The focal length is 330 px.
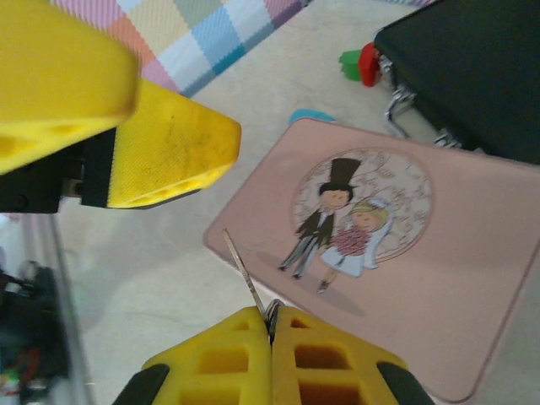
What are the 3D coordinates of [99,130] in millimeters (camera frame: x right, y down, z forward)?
(-35, -15, 69)

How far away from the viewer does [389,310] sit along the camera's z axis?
0.223 m

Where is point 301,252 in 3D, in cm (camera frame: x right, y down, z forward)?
(2.9, 4.0, 27.3)

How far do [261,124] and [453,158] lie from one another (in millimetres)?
316

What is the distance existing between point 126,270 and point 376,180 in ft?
1.177

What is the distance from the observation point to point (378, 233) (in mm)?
256

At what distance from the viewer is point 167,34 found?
64.3 centimetres

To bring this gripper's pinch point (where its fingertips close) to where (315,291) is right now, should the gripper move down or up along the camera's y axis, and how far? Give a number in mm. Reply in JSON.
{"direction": "down", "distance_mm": 31}

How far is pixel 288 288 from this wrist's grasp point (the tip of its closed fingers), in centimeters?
17.1

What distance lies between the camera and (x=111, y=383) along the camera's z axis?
14.56 inches

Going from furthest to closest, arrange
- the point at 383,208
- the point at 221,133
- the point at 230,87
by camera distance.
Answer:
the point at 230,87
the point at 383,208
the point at 221,133

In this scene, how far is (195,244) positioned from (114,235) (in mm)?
161

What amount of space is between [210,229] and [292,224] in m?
0.085

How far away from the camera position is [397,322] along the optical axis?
0.217 meters

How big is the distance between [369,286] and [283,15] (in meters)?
0.718

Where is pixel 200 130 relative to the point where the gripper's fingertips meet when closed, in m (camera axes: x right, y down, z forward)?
(-0.026, -0.062, 0.030)

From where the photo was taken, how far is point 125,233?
505 millimetres

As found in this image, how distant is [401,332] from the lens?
0.213 meters

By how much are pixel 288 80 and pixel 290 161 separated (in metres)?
0.283

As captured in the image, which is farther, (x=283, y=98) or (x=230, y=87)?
(x=230, y=87)

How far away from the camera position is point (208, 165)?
0.122m

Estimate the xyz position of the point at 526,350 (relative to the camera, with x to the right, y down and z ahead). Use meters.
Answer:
(0.198, 0.112, 0.250)

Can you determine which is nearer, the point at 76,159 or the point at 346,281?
the point at 76,159

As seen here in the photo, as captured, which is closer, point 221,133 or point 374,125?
point 221,133

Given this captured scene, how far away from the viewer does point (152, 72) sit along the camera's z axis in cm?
66.6

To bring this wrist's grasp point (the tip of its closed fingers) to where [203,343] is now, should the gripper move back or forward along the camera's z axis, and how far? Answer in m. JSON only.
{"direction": "back", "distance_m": 0.022}

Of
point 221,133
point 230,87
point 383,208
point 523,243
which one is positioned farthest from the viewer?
point 230,87
